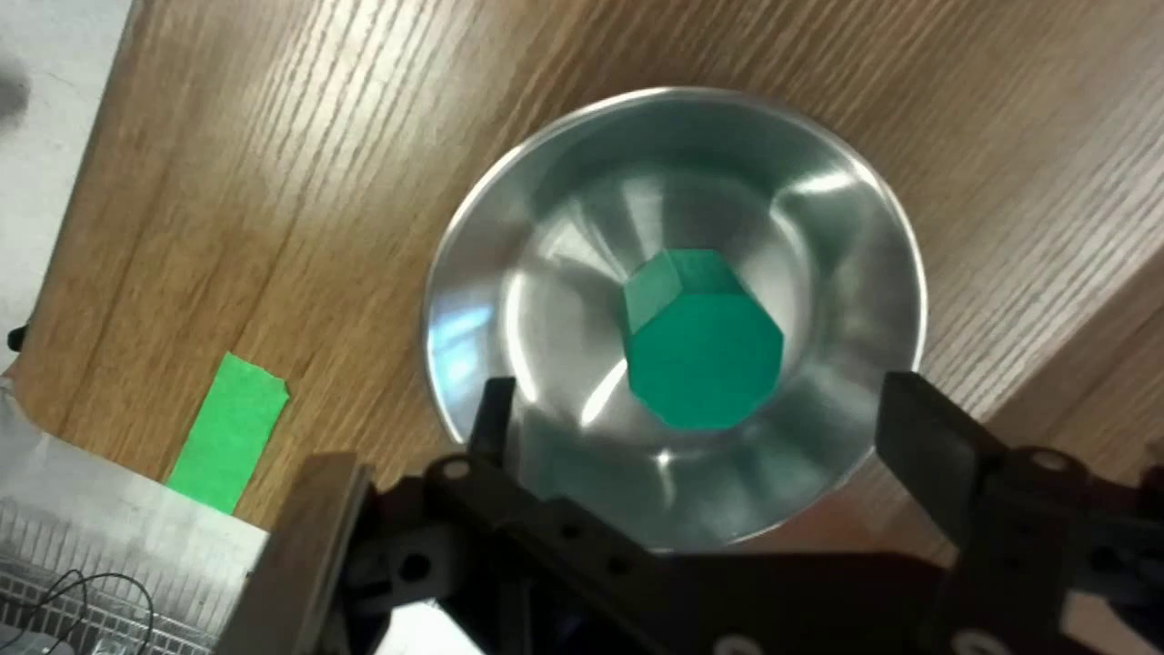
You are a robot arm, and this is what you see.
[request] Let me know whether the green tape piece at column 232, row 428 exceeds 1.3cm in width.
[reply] yes
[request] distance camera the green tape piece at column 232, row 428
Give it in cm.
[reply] 22.6cm
